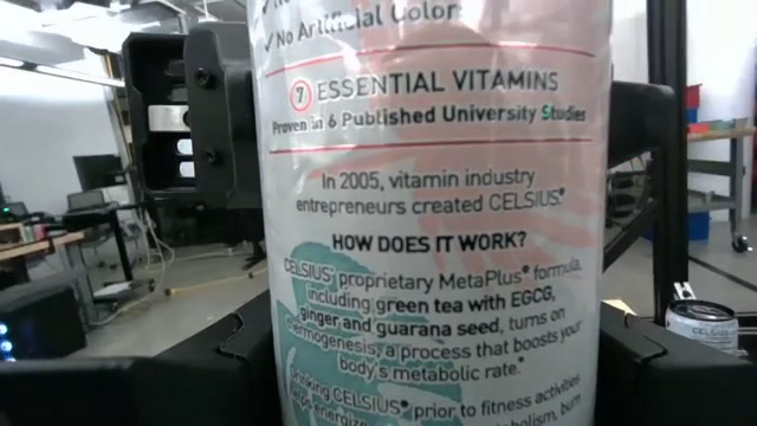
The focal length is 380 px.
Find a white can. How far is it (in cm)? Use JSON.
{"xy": [432, 99], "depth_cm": 4.7}
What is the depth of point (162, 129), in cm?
14.6
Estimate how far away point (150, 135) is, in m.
0.15
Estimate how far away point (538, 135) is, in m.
0.05
